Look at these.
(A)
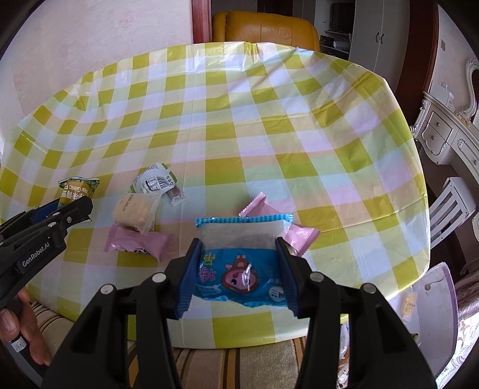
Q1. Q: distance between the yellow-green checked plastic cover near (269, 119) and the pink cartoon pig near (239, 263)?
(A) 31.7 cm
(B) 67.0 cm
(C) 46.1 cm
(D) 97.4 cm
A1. (A)

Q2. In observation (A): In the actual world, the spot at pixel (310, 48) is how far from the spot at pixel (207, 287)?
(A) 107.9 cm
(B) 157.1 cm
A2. (B)

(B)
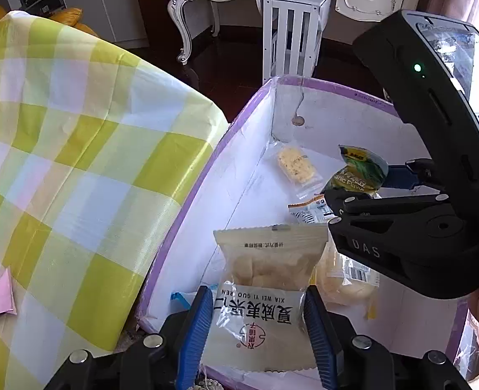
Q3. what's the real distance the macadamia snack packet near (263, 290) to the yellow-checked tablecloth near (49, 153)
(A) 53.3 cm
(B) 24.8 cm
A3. (B)

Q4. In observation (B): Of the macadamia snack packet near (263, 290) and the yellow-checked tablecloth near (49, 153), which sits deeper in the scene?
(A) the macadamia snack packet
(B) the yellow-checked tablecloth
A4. (B)

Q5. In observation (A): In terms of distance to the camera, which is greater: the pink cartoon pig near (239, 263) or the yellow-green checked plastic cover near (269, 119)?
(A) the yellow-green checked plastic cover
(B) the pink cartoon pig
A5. (A)

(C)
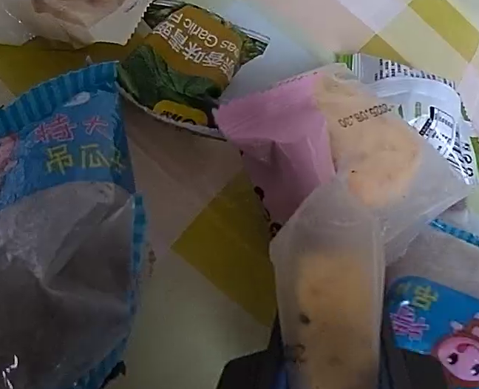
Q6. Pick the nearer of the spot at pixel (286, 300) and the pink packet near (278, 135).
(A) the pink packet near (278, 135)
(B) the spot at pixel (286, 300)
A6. (B)

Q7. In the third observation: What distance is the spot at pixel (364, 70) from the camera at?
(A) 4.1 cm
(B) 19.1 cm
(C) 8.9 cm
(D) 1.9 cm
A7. (B)

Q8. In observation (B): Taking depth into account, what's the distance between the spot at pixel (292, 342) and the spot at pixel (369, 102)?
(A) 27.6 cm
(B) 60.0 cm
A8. (A)

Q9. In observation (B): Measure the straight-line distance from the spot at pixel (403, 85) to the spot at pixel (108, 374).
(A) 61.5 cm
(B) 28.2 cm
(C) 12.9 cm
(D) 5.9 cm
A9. (C)

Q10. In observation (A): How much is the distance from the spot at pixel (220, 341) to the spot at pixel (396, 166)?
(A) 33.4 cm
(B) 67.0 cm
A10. (A)

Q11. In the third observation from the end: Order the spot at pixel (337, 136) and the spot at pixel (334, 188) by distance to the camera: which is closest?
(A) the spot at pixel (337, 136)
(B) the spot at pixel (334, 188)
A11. (B)

